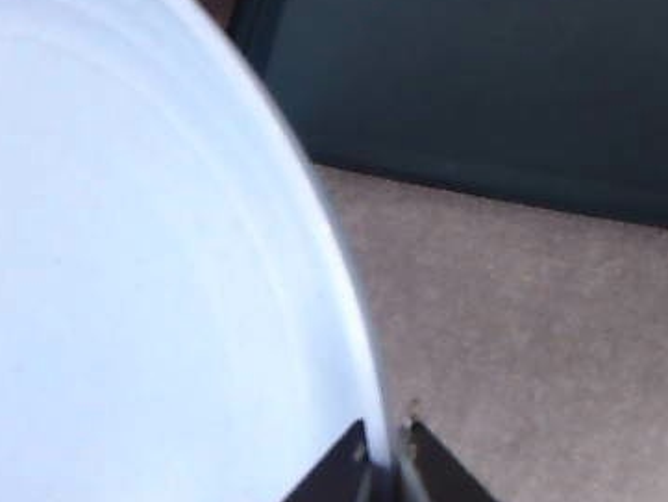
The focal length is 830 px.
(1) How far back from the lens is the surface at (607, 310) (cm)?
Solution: Roughly 33.0cm from the viewpoint.
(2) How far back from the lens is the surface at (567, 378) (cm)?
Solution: Roughly 32.8cm from the viewpoint.
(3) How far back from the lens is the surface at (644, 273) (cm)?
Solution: Roughly 32.9cm from the viewpoint.
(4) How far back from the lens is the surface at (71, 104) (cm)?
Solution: Roughly 16.1cm from the viewpoint.
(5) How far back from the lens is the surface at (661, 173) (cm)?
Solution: Roughly 33.4cm from the viewpoint.
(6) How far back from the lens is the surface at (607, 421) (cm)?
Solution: Roughly 31.8cm from the viewpoint.
